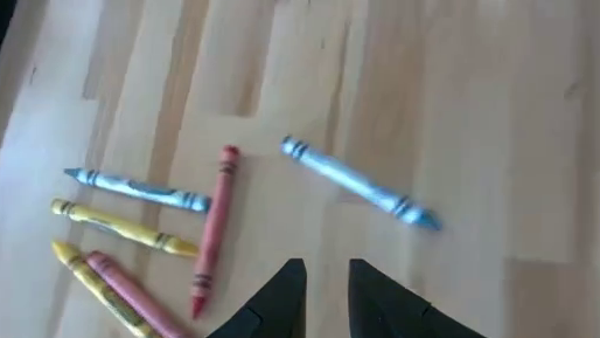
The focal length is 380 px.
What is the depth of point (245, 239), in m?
0.199
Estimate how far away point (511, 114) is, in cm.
19.7
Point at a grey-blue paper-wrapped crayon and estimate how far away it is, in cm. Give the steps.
Location: (395, 202)
Opposite edges: (283, 139), (441, 229)
Apparent span = sqrt((441 - 283)^2 + (229 - 139)^2) = 182 px
Actual span: about 9.2 cm
Distance from the camera = focal length * actual span / apparent span = 380 * 9.2 / 182 = 19.2 cm
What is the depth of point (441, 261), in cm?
18.4
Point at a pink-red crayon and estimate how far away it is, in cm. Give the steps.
Location: (206, 262)
Opposite edges: (193, 318), (233, 146)
Apparent span = sqrt((233 - 193)^2 + (318 - 146)^2) = 177 px
Actual span: about 9.2 cm
Distance from the camera = focal length * actual span / apparent span = 380 * 9.2 / 177 = 19.8 cm
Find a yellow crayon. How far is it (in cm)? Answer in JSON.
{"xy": [165, 242], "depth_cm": 19.9}
